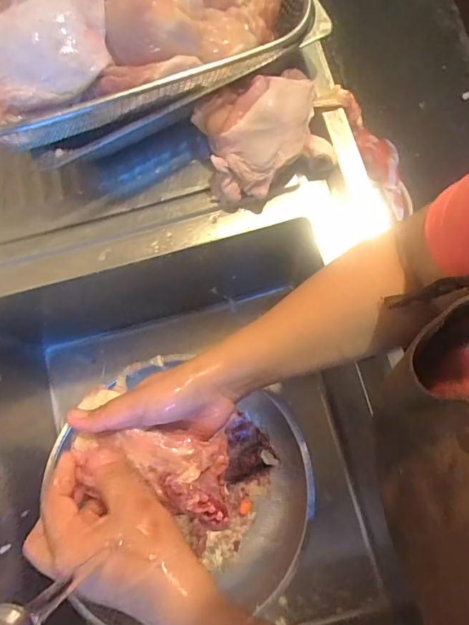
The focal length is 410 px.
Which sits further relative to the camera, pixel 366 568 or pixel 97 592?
pixel 366 568

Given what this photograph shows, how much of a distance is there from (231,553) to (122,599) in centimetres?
30.1

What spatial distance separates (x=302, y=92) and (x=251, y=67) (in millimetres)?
55

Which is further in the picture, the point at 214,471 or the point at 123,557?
the point at 214,471

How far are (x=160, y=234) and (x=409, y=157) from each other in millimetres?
1301

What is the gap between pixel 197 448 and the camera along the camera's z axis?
34.8cm

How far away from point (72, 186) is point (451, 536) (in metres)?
0.457

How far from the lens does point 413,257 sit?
30.4 cm

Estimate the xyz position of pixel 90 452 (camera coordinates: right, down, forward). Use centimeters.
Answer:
(-11.3, 11.2, 34.7)

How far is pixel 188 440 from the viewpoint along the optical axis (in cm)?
35.3

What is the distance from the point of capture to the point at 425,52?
1353 millimetres

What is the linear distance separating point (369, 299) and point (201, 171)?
0.772ft

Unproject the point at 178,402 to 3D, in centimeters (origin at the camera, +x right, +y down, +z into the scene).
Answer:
(-4.3, 7.2, 34.3)

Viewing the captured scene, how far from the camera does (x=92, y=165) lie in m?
0.461

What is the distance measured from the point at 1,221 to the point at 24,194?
0.038 metres

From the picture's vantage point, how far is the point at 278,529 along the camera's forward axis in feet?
1.710

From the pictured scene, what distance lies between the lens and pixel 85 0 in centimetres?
36.8

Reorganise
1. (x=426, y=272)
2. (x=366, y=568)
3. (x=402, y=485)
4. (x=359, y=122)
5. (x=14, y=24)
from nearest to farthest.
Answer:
(x=402, y=485) < (x=426, y=272) < (x=14, y=24) < (x=359, y=122) < (x=366, y=568)

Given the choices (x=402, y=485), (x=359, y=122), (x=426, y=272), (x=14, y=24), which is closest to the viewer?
(x=402, y=485)

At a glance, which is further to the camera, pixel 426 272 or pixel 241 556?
pixel 241 556

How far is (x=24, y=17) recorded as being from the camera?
34.0cm

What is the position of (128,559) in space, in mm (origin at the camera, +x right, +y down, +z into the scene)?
(-65, 157, 276)

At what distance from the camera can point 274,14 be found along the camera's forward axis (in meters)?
0.429
